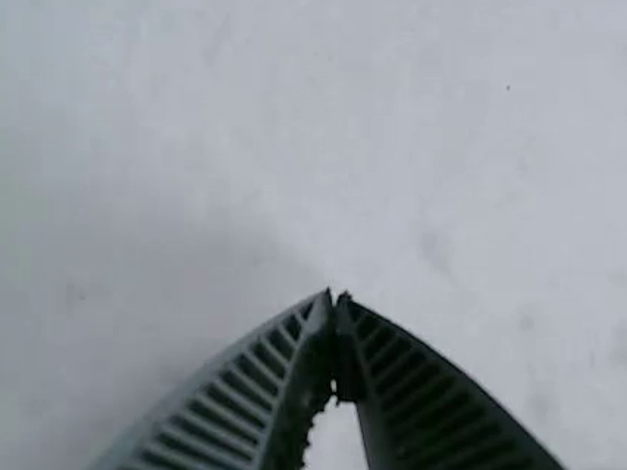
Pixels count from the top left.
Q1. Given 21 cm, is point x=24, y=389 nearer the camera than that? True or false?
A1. true

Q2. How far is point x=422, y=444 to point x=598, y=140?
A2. 9.8 cm

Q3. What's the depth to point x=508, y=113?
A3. 15.3 cm

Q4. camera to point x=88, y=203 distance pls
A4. 14.3 cm

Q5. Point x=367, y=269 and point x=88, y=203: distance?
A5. 6.0 cm

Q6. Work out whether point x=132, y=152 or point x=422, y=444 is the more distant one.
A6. point x=132, y=152

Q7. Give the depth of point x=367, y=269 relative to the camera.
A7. 14.7 cm

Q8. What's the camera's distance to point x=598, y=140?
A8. 15.4 cm

